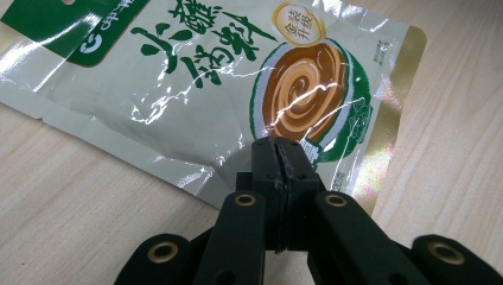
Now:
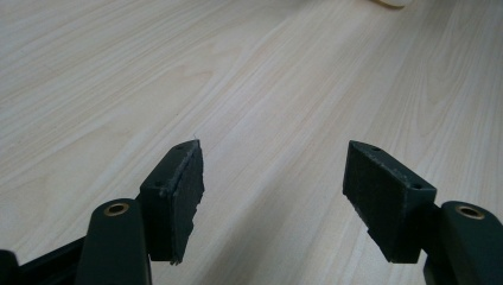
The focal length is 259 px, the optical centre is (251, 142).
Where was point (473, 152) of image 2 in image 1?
out of view
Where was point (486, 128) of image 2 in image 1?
out of view
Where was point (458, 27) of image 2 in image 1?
out of view
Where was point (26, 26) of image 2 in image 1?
out of view
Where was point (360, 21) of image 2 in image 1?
out of view
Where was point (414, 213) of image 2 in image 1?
on the gripper
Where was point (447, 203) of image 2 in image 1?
on the gripper
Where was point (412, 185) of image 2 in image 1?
on the gripper
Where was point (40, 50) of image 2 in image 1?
out of view
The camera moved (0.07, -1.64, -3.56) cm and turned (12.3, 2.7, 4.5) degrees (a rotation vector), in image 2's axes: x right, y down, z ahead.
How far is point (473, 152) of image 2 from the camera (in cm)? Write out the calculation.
Match in image 1: out of view, so can't triangulate
Estimated depth ≈ 19.9 cm
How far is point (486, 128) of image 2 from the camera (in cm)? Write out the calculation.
Match in image 1: out of view, so can't triangulate
Estimated depth ≈ 21.5 cm
